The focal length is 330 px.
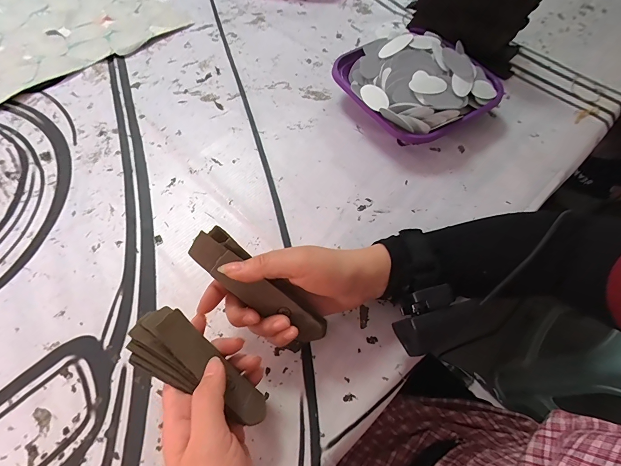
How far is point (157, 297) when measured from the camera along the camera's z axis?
32.1cm

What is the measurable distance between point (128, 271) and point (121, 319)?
0.05 metres

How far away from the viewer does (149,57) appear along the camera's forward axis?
502mm

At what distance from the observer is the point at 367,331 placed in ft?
1.01

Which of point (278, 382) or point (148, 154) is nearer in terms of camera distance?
point (278, 382)

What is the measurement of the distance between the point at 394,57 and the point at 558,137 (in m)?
0.27

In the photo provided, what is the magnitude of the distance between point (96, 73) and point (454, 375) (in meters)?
0.77

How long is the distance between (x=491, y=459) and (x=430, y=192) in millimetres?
288

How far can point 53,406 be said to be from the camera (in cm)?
27.2

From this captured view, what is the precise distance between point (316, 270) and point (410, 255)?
0.09 meters

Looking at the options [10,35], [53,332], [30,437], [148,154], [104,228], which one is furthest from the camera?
[10,35]

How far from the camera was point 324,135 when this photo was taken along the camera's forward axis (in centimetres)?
43.5

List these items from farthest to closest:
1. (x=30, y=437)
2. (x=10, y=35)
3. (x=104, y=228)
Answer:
1. (x=10, y=35)
2. (x=104, y=228)
3. (x=30, y=437)

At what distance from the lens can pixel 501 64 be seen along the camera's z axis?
1.732 ft

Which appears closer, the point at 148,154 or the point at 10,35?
the point at 148,154

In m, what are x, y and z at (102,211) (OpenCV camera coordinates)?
(-0.233, -0.024, 0.366)

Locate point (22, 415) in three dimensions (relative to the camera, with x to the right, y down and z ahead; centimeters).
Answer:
(-23.6, 15.0, 26.8)

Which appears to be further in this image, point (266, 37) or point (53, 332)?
point (266, 37)

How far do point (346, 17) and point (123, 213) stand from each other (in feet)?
1.59

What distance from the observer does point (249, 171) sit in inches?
15.76

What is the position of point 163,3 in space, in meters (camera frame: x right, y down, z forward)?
(-0.258, -0.403, 0.574)

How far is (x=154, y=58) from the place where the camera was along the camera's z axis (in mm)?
502

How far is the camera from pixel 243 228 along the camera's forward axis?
360mm
